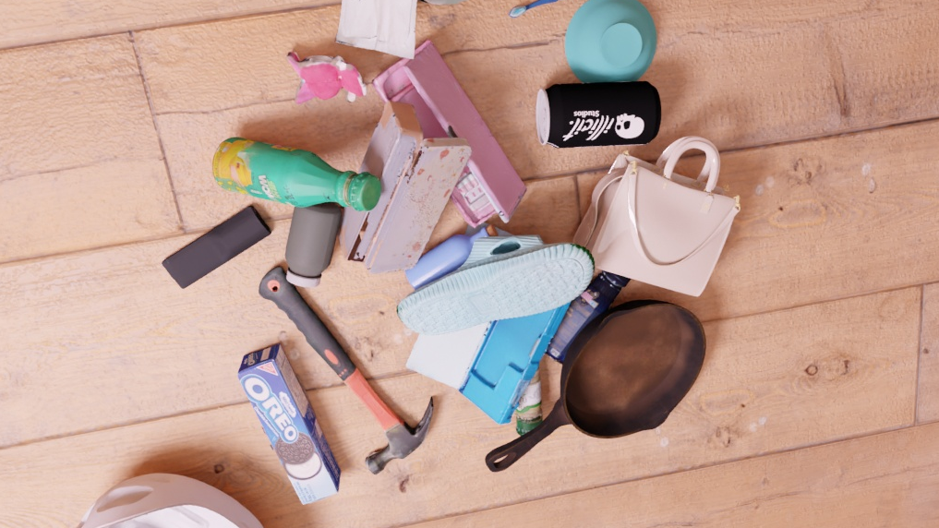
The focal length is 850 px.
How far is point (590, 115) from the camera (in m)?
1.036
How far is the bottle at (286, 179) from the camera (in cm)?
100.2
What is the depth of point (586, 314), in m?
1.152
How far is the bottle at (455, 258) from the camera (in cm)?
111.8
